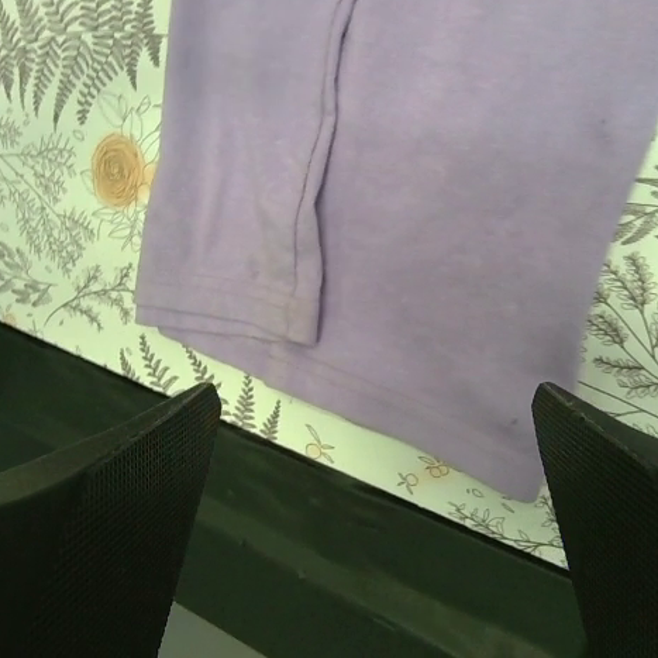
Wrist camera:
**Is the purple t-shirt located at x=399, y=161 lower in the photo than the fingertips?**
no

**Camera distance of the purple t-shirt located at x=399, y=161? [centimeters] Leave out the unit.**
23.7

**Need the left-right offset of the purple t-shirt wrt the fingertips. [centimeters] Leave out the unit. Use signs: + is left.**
-0.9

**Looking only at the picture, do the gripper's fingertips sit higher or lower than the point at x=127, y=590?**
higher

